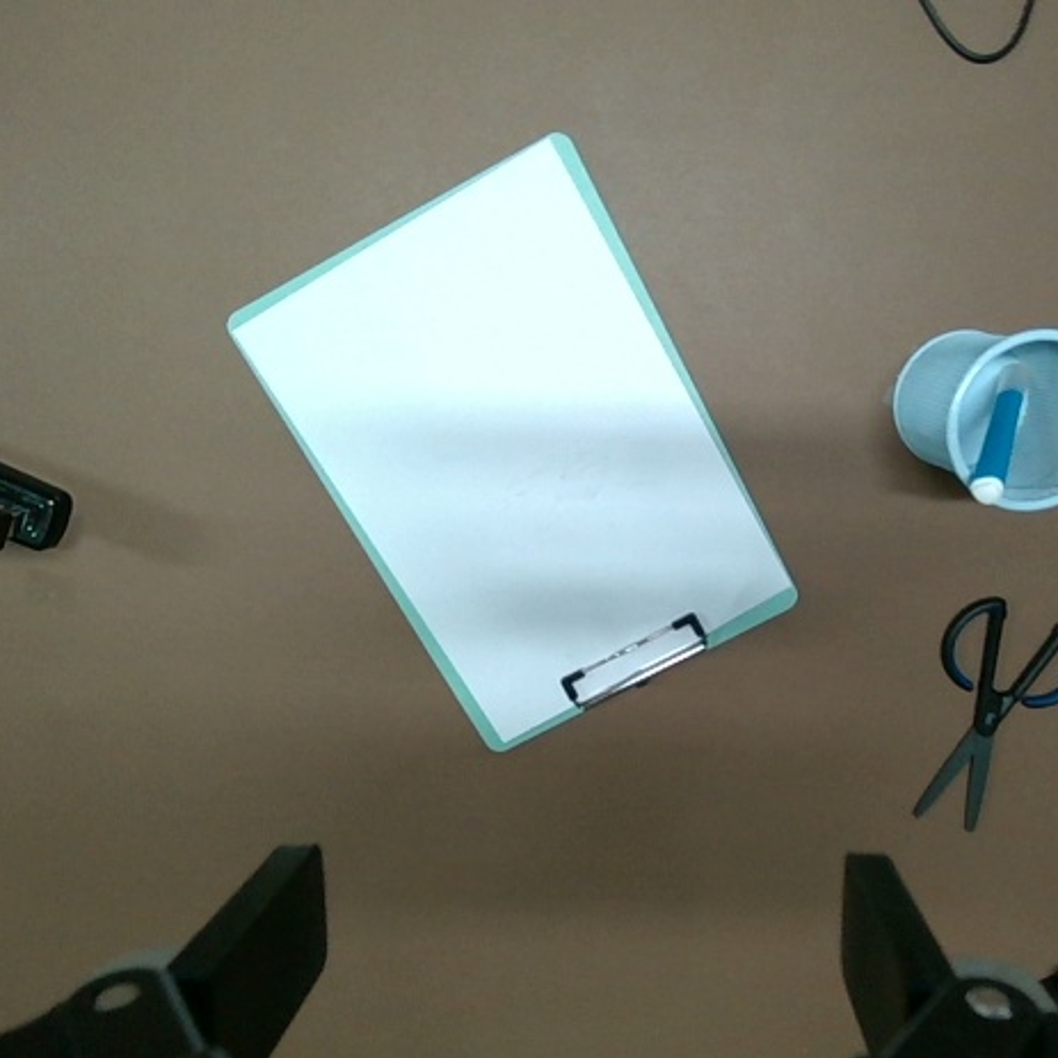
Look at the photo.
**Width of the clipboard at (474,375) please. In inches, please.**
8.8 in

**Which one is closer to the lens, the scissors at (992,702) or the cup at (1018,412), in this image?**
the cup

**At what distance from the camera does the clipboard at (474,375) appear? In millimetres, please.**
515 mm

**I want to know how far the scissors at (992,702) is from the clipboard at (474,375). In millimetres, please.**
385 mm

